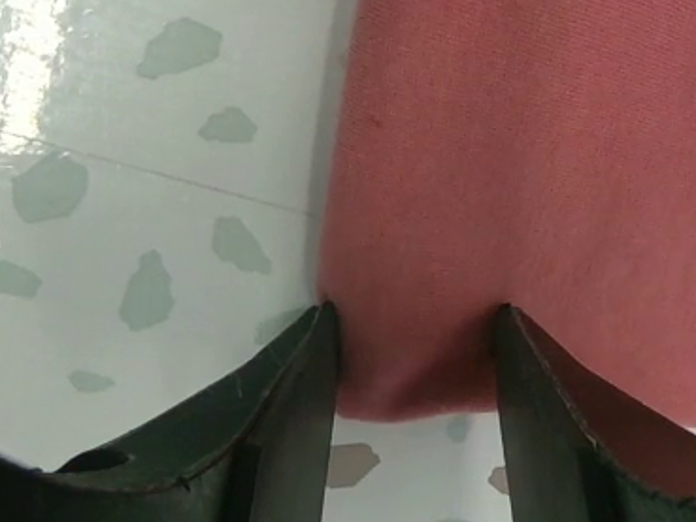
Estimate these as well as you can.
How much distance separates the camera from the spot at x=446, y=504? [centimetres]
17.5 centimetres.
Of the spot at x=634, y=200 and the spot at x=385, y=504, is the latter farther from the camera?
Yep.
Is the spot at x=240, y=65 nearer to the point the photo was taken from than the spot at x=93, y=398?
Yep.
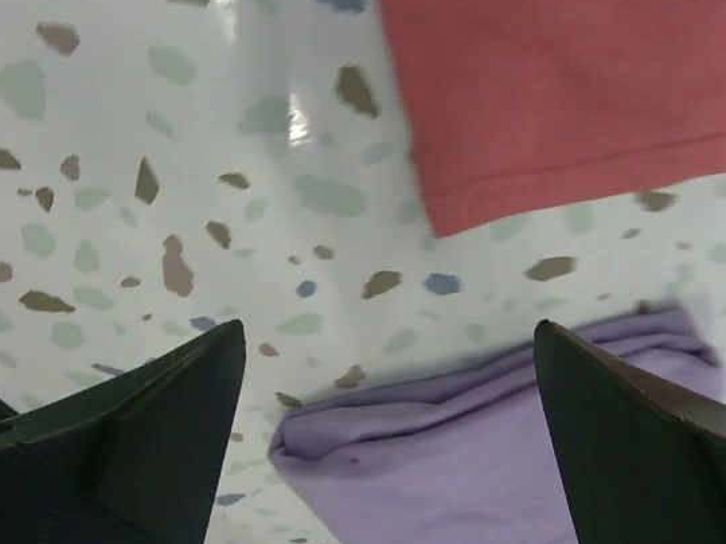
How much distance separates the camera from the spot at x=695, y=423? [centimetres]
7.7 centimetres.
Of the spot at x=237, y=352 and the spot at x=299, y=294, is the latter farther from the camera?
Yep.
Is the spot at x=219, y=75 nearer to the point the photo was taken from than the spot at x=315, y=293?
Yep.
